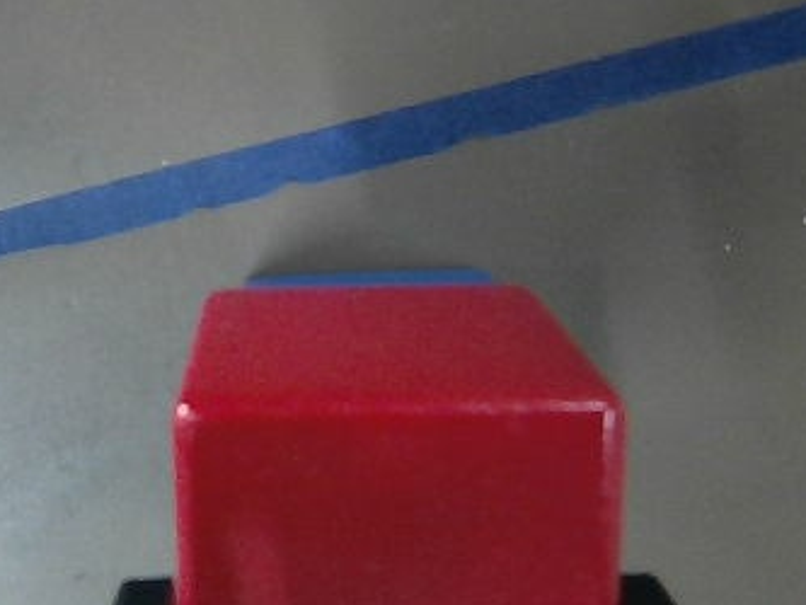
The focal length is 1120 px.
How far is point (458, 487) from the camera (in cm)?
12.9
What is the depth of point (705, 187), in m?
0.217
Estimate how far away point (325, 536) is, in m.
0.131
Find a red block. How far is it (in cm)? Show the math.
Pixel: (398, 456)
Edges: (181, 540), (619, 535)
Size in pixels = sqrt((619 - 181)^2 + (540 - 535)^2) = 438 px
Real size ≈ 5.2 cm
Distance = focal length * real size / size in pixels = 1120 * 5.2 / 438 = 13.3 cm
